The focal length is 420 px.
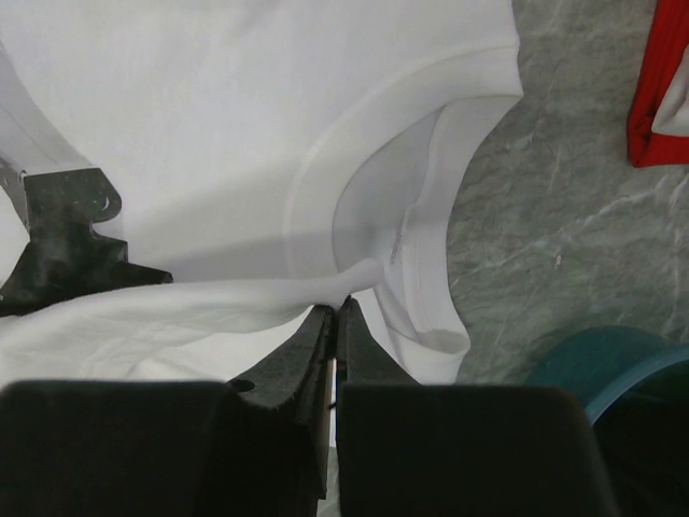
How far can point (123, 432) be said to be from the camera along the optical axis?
0.103ft

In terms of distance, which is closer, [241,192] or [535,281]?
[241,192]

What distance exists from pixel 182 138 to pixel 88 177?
0.048 m

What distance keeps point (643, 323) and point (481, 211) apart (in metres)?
0.167

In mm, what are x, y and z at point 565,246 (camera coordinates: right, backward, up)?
(137, -270, 7)

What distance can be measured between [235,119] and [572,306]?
0.806ft

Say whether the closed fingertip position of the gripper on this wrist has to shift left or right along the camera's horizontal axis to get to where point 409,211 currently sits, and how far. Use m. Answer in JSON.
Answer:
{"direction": "right", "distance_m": 0.037}

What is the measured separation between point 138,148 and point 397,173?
0.431 ft

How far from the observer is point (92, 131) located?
19.5 centimetres

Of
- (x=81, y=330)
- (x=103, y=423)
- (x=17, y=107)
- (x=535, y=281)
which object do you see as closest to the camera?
(x=103, y=423)

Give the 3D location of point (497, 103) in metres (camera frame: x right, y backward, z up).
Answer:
(0.079, -0.230, 0.083)

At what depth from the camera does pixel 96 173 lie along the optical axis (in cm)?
20.1

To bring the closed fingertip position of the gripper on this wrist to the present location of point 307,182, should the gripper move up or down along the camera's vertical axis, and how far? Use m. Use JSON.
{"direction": "up", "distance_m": 0.057}

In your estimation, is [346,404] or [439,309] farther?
[439,309]

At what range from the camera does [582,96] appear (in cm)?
23.9

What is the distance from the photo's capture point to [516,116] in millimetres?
235

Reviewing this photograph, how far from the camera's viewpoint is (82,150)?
19.7 centimetres

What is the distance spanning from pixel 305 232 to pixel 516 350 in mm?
170

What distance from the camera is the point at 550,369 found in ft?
0.882

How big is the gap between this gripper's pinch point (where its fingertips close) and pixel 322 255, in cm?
9.2

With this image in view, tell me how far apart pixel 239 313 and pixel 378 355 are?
0.138 m

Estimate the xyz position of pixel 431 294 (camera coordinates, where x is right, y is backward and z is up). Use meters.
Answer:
(0.048, -0.262, -0.024)

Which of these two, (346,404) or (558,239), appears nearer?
(346,404)

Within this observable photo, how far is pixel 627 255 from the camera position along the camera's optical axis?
0.929 ft

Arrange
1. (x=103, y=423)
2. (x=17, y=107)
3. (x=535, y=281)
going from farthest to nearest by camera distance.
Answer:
(x=535, y=281) → (x=17, y=107) → (x=103, y=423)

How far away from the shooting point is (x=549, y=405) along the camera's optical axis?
33mm

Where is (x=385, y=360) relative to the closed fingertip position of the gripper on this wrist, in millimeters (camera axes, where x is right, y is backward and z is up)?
(12, 59, -4)
